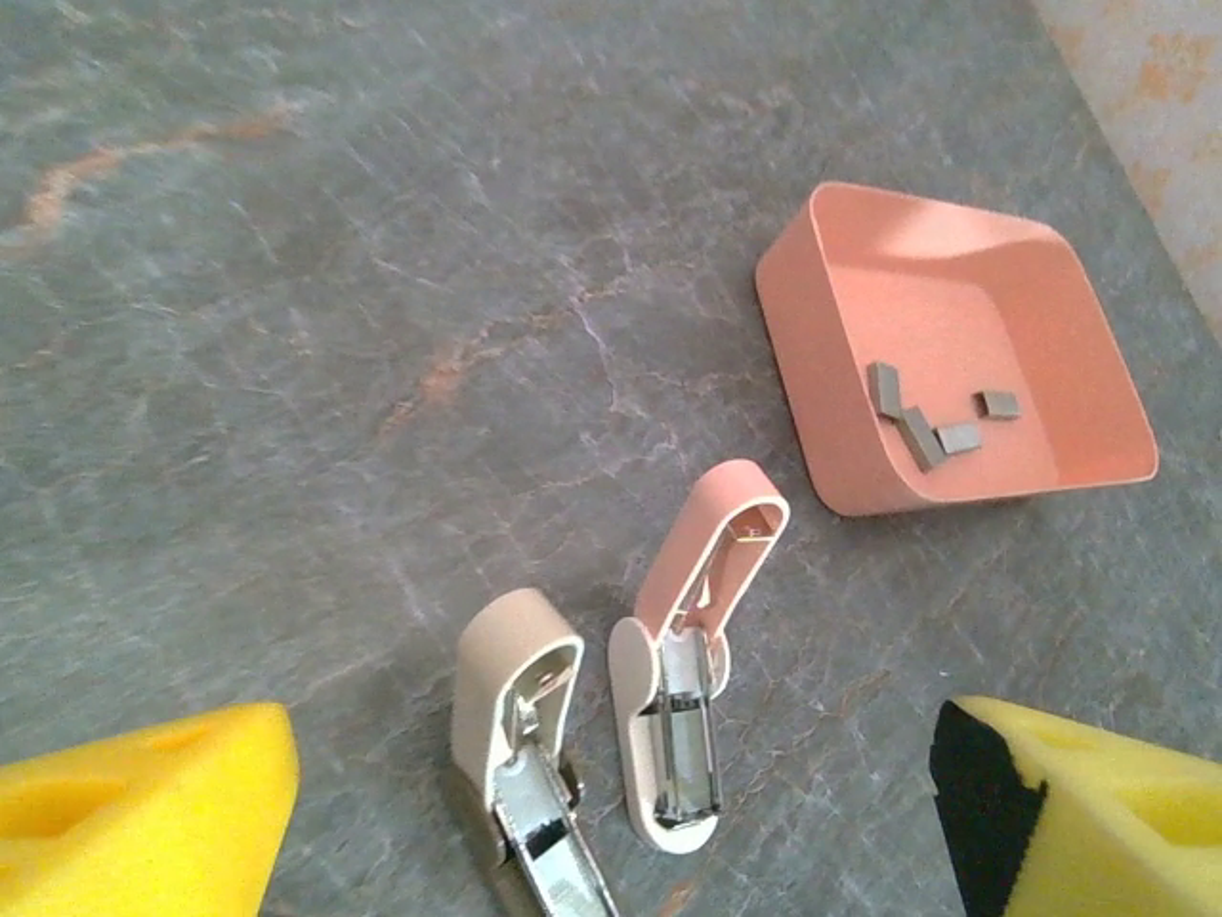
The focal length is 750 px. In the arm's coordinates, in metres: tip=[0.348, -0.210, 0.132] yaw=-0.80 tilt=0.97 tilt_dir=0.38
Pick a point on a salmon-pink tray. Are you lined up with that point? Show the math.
Salmon-pink tray: pixel (823, 325)
Where the gripper would land if it went straight down: (386, 764)
Offset right in the picture ≈ 0.132 m
Offset up in the picture ≈ 0.149 m
Picture right, in the arm's axes = (cos(yaw), sin(yaw)) = (cos(-0.80), sin(-0.80)) = (0.697, -0.717)
Picture up, in the arm's axes = (-sin(yaw), cos(yaw)) = (0.717, 0.697)
Move = offset right * picture right + offset up * picture up = 0.132 * (0.697, -0.717) + 0.149 * (0.717, 0.697) = (0.199, 0.009) m
Goal = tip + move = (0.348, -0.210) + (0.199, 0.009) = (0.547, -0.201) m
Distance to move = sqrt(0.199^2 + 0.009^2) = 0.199 m
Lined up (within 0.02 m)? 0.199 >= 0.02, so no
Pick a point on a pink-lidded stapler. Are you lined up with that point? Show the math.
Pink-lidded stapler: pixel (686, 640)
Where the gripper would land if it went straight down: (386, 764)
Offset right in the picture ≈ 0.077 m
Offset up in the picture ≈ 0.034 m
Picture right, in the arm's axes = (cos(yaw), sin(yaw)) = (cos(-0.80), sin(-0.80)) = (0.697, -0.717)
Picture up, in the arm's axes = (-sin(yaw), cos(yaw)) = (0.717, 0.697)
Move = offset right * picture right + offset up * picture up = 0.077 * (0.697, -0.717) + 0.034 * (0.717, 0.697) = (0.078, -0.032) m
Goal = tip + move = (0.348, -0.210) + (0.078, -0.032) = (0.426, -0.242) m
Distance to move = sqrt(0.078^2 + (-0.032)^2) = 0.084 m
Lined up (within 0.02 m)? 0.084 >= 0.02, so no
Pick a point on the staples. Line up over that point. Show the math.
Staples: pixel (923, 440)
Where the gripper would land if it went straight down: (386, 764)
Offset right in the picture ≈ 0.211 m
Offset up in the picture ≈ 0.131 m
Picture right, in the arm's axes = (cos(yaw), sin(yaw)) = (cos(-0.80), sin(-0.80)) = (0.697, -0.717)
Picture up, in the arm's axes = (-sin(yaw), cos(yaw)) = (0.717, 0.697)
Move = offset right * picture right + offset up * picture up = 0.211 * (0.697, -0.717) + 0.131 * (0.717, 0.697) = (0.241, -0.060) m
Goal = tip + move = (0.348, -0.210) + (0.241, -0.060) = (0.589, -0.270) m
Distance to move = sqrt(0.241^2 + (-0.060)^2) = 0.248 m
Lined up before the move (within 0.02 m)? 0.248 >= 0.02, so no
